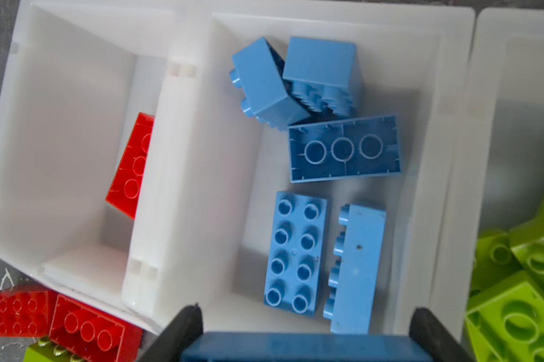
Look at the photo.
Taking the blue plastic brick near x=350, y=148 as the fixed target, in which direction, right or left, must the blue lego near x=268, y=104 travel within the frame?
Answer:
right
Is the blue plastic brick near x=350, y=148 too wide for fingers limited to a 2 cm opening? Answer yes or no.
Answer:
yes
